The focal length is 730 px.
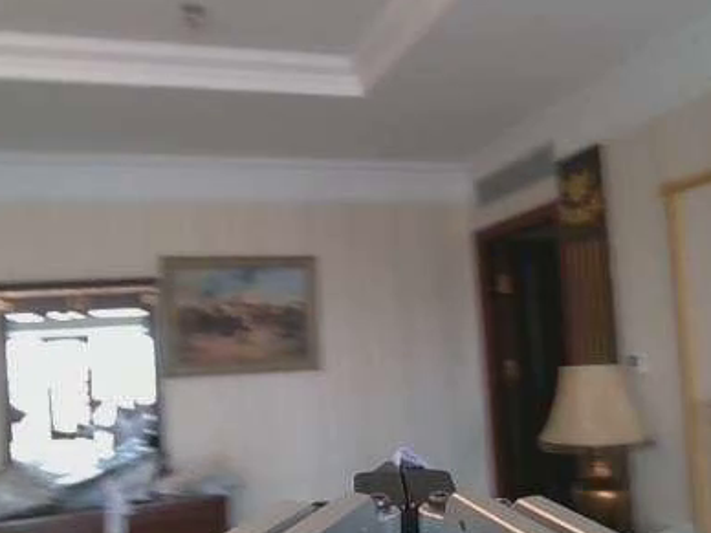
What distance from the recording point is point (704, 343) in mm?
2608

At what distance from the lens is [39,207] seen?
351.5cm

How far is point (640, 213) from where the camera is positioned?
2.940 m

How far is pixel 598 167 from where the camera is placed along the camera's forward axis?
3166 millimetres

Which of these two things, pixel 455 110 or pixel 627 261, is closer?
pixel 627 261

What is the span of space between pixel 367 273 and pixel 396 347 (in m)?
0.441

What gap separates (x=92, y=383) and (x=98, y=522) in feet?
2.407

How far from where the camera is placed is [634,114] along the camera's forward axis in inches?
117.06

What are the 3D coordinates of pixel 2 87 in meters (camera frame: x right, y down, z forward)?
(-1.295, -0.657, 2.692)

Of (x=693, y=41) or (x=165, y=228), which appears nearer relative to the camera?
(x=693, y=41)

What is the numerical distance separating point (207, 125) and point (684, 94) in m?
1.978

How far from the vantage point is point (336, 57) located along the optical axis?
3.001 m

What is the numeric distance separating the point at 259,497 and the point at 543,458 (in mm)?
1594

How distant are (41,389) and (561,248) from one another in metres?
2.530

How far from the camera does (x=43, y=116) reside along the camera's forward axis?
3020 millimetres

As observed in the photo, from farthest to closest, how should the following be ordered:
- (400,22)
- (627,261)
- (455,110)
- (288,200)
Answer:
1. (288,200)
2. (455,110)
3. (627,261)
4. (400,22)

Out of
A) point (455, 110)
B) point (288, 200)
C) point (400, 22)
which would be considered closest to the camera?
point (400, 22)

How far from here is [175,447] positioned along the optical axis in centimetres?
355.4

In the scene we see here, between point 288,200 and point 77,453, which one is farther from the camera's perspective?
point 288,200

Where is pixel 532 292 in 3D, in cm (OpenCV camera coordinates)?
(101.8, 15.2, 414.7)

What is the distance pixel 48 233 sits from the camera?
3511mm

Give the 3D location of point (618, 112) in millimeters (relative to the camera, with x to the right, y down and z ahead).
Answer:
(1105, -643, 3067)

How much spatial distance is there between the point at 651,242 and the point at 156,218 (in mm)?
2340
